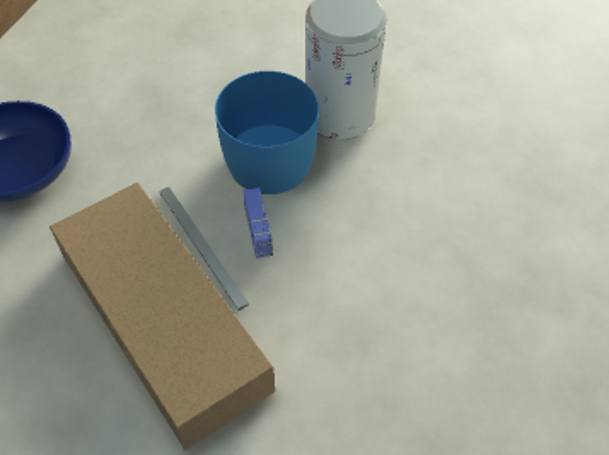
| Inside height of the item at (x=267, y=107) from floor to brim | 6.3 centimeters |
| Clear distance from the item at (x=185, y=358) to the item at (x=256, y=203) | 5.1 centimeters |
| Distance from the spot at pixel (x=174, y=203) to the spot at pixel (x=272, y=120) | 12.0 centimeters |
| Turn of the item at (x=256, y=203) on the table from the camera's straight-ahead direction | 13 degrees |
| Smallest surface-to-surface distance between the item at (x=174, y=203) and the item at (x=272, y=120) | 5.1 centimeters |
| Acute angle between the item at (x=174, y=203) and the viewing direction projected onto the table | 33 degrees |
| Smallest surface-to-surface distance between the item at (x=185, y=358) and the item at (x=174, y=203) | 1.4 centimeters |
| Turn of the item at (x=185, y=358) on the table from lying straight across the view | 55 degrees |
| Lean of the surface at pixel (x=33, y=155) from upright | 90 degrees |
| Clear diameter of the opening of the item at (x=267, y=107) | 8.3 centimeters |
